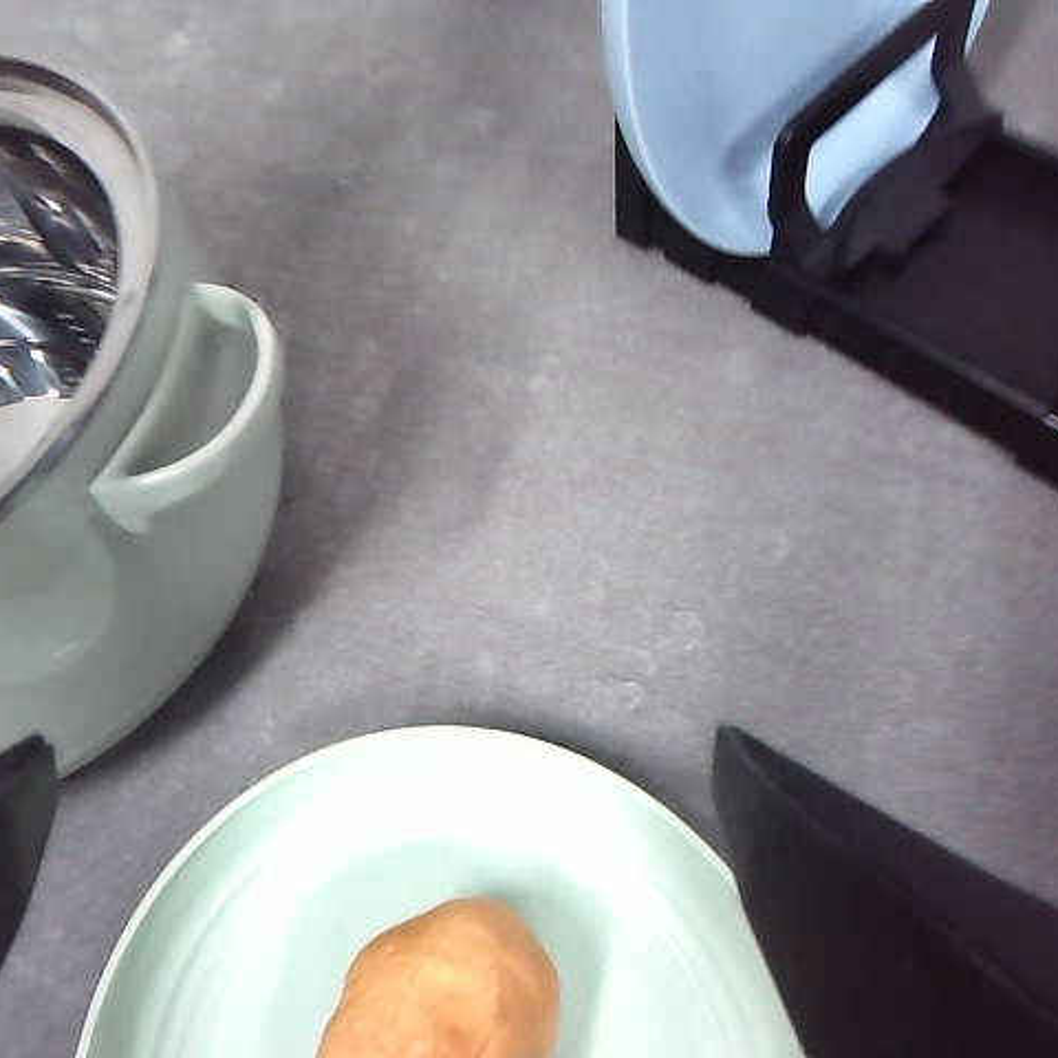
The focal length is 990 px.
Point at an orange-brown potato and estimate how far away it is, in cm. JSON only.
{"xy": [457, 981], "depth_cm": 24.3}
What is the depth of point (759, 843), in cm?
11.2
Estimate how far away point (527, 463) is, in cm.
38.0
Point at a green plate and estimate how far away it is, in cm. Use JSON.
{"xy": [389, 825], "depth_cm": 31.2}
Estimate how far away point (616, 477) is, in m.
0.370
